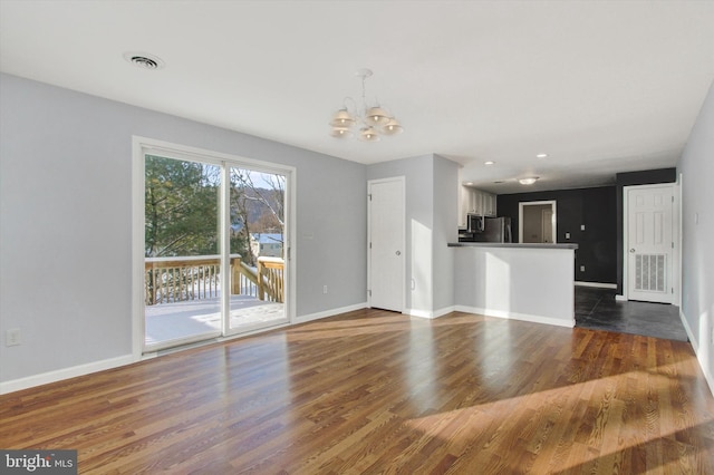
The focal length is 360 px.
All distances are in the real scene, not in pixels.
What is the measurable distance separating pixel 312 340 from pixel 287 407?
60.4 inches

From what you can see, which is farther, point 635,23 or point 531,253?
point 531,253

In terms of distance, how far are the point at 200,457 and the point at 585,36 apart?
3.20m

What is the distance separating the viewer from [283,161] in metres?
4.60

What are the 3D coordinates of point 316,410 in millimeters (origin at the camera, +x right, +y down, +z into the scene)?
(-272, 1159, 2396)

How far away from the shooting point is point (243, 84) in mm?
2803

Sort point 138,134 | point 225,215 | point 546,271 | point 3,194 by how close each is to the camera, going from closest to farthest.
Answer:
point 3,194 < point 138,134 < point 225,215 < point 546,271

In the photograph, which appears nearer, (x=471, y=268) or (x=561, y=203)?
(x=471, y=268)

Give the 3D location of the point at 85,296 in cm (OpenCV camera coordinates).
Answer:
(-228, 49, 302)

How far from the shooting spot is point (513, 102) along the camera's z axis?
314cm

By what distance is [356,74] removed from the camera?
2594mm

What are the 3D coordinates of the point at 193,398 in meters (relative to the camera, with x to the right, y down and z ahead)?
(-1.18, 1.16, 2.59)

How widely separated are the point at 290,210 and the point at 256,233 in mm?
576

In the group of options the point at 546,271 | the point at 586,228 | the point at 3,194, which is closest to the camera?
the point at 3,194

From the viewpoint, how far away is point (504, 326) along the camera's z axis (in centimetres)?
459

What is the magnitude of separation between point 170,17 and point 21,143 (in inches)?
69.6

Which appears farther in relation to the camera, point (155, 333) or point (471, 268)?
point (471, 268)

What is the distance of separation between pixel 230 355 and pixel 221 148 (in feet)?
7.19

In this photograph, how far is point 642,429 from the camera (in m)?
2.15

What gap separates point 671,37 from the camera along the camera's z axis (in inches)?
83.0

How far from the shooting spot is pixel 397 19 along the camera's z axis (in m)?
1.96

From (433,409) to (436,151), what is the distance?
137 inches

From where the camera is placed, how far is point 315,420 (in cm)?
226
